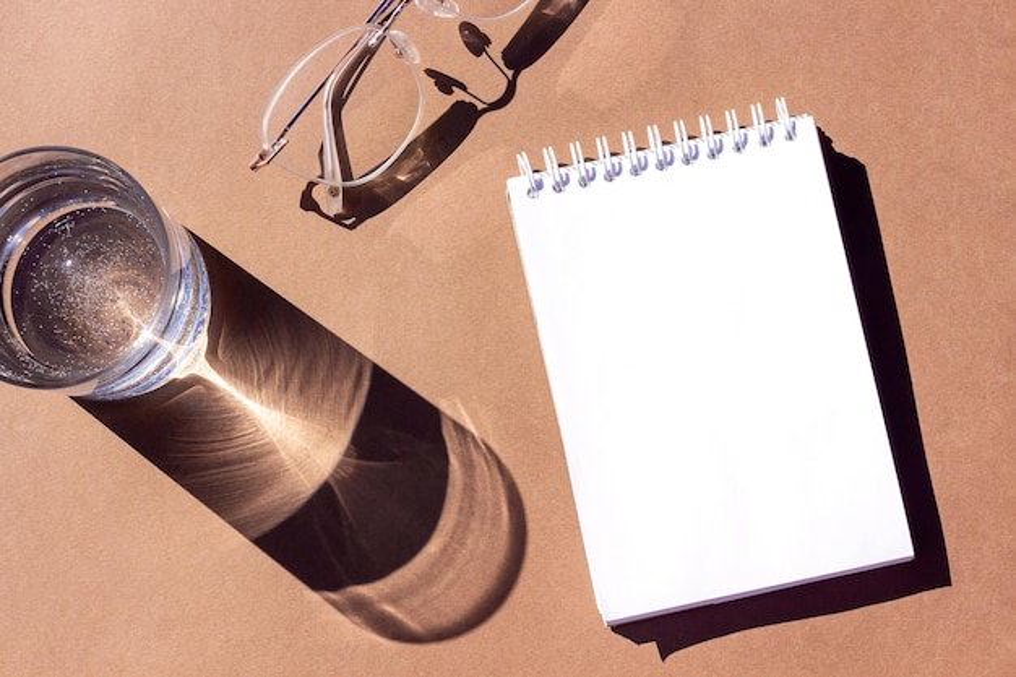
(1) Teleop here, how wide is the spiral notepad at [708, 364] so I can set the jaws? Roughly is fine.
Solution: 10 centimeters
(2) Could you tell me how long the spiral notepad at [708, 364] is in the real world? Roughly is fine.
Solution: 15 centimeters
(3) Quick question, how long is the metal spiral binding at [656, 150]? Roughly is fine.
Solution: 9 centimeters
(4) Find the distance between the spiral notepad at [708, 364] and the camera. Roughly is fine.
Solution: 46 centimeters
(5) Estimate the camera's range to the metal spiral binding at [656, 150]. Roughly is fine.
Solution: 46 centimeters
